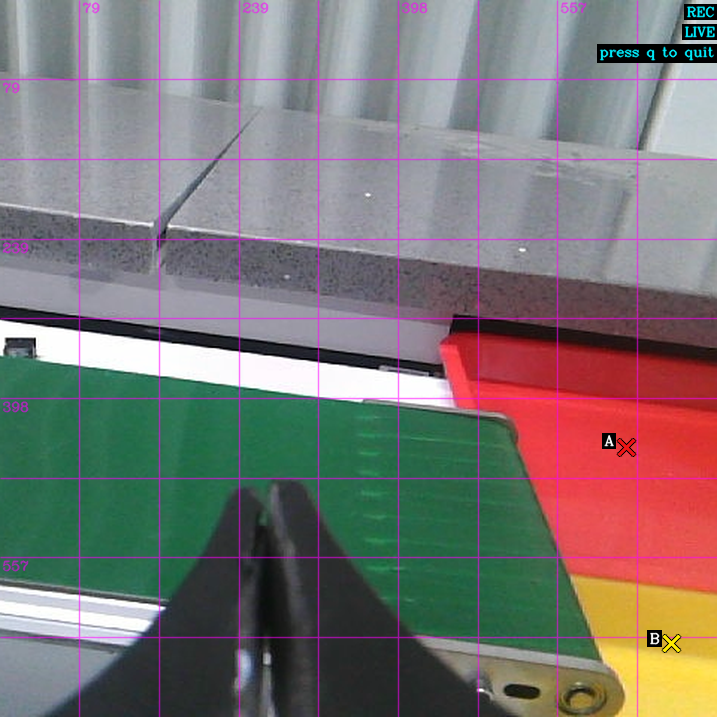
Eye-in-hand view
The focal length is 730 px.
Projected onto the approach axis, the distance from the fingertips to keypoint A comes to 34 cm.
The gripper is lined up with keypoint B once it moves 18 cm right and 17 cm down.
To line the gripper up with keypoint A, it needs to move 24 cm right.
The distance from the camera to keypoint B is 34 cm.
